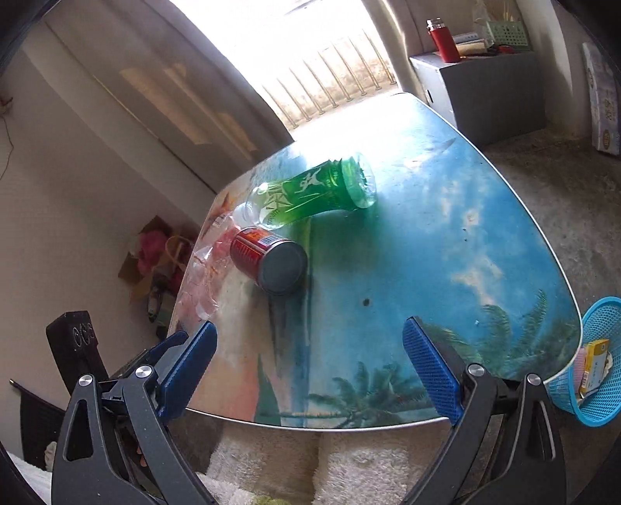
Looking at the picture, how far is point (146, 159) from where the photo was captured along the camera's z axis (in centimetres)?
97.3

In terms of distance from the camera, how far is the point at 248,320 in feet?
0.968

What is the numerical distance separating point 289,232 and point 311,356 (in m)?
0.185

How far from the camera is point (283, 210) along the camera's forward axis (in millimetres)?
303

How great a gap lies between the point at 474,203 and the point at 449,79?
0.767 m

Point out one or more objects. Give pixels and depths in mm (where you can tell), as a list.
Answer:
- grey cabinet (484, 85)
- can (268, 260): 241 mm
- bottle (314, 194): 271 mm
- bag (205, 280): 354 mm
- blue mesh basket (598, 365)

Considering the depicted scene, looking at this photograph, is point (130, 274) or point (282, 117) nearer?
point (130, 274)

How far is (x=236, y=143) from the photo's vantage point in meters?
1.116

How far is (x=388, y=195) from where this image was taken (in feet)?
0.911

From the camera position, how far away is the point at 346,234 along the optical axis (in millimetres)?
282

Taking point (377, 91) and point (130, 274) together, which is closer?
point (130, 274)

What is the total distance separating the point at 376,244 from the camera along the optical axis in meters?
0.249

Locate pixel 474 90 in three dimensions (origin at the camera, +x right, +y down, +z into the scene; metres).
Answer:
(0.626, -0.628, 0.570)

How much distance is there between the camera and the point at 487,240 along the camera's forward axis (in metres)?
0.176

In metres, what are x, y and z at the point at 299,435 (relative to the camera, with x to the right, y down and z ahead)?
(-0.009, 0.180, 0.191)

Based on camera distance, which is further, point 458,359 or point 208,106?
point 208,106

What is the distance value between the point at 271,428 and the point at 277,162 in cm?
52.1

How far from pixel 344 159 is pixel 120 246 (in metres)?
1.638
